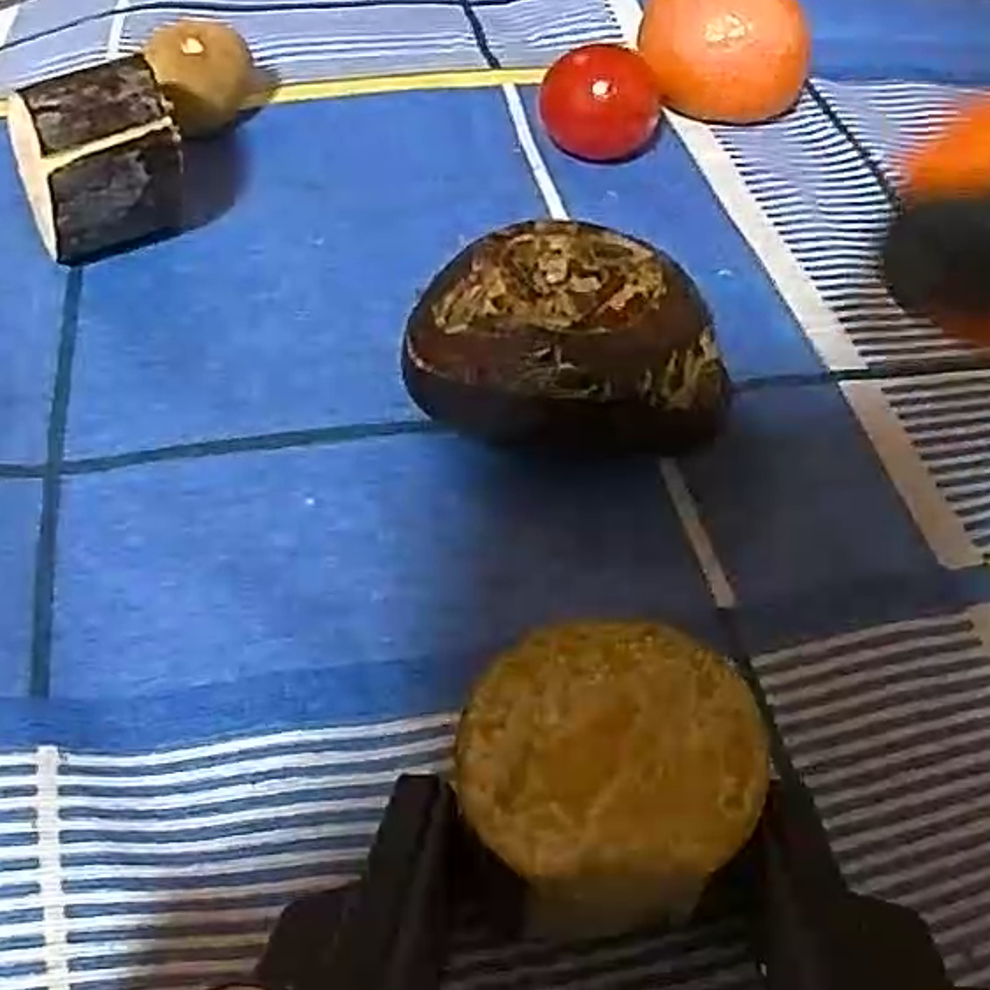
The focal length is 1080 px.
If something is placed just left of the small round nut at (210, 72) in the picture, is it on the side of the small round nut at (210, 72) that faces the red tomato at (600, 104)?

no

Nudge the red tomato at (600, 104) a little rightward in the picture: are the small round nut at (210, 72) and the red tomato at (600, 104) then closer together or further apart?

further apart

